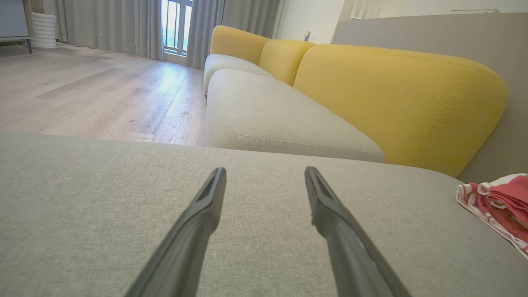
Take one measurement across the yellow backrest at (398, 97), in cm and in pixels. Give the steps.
Actual span ≈ 41.0 cm
Edge pixels: (386, 157), (409, 51)
Span in pixels = sqrt((409 - 386)^2 + (157 - 51)^2) = 108 px
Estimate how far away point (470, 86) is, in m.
0.548
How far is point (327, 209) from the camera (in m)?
0.077
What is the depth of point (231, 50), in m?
2.419
